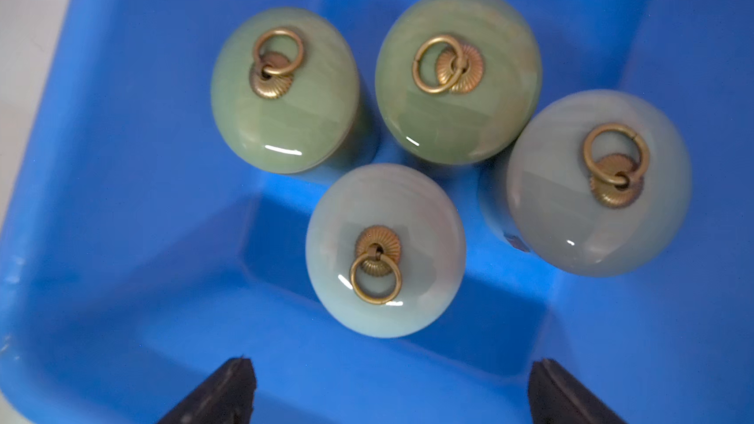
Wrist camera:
To place a cup beside the green canister seen at (x=289, y=99) on the side away from the tea canister seen at (x=459, y=55), should it go right or left of the green canister seen at (x=289, y=99) in the image? Left
Would it be false to say the green canister seen at (x=289, y=99) is to the right of the tea canister seen at (x=459, y=55) from the camera's view? Yes
